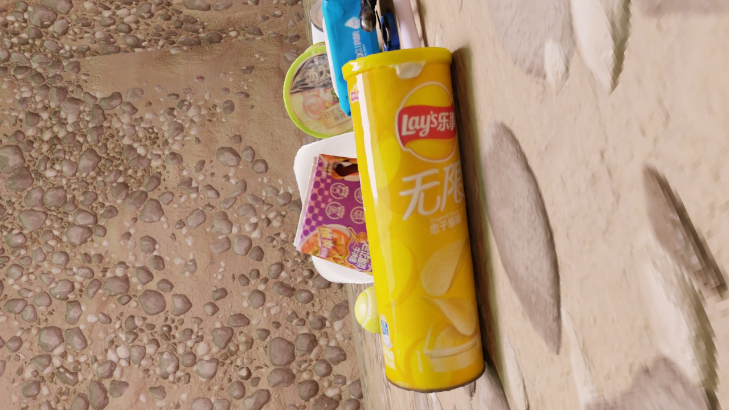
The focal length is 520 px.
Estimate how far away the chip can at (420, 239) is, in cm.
34.9
